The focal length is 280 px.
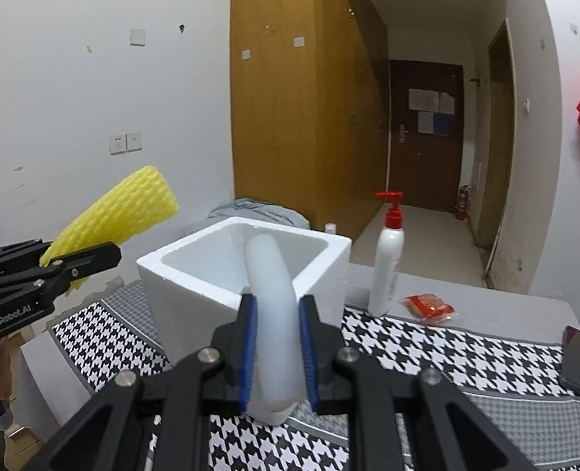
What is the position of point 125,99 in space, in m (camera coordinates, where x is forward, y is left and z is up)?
(0.973, 0.734, 0.612)

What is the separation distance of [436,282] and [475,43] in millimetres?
3579

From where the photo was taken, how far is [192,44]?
118.9cm

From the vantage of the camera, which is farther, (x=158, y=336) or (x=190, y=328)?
(x=158, y=336)

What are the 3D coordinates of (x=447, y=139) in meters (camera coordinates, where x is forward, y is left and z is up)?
(3.099, -2.109, 1.256)

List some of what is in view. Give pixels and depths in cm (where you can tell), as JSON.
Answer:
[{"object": "curved white foam tube", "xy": [272, 308], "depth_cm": 12.2}, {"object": "yellow sleeve", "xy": [128, 208], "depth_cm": 16.3}, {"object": "white pump bottle", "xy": [387, 258], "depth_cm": 38.6}, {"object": "box", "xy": [186, 281], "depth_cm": 22.9}, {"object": "houndstooth cloth", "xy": [435, 362]}, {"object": "dark phone", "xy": [577, 359]}]

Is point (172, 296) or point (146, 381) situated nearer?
point (146, 381)

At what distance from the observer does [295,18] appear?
1.191 m

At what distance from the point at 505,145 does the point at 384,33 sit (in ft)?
6.953

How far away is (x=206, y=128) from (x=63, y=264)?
1.517 metres

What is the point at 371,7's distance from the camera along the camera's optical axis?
2.123 m

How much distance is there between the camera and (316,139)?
142.0cm

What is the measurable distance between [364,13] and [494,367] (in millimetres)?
2850

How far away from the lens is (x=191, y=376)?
6.8 centimetres

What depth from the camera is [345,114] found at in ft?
5.844

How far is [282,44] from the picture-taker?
129.0 centimetres

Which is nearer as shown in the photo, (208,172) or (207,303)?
(207,303)

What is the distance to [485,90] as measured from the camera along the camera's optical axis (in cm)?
207.3
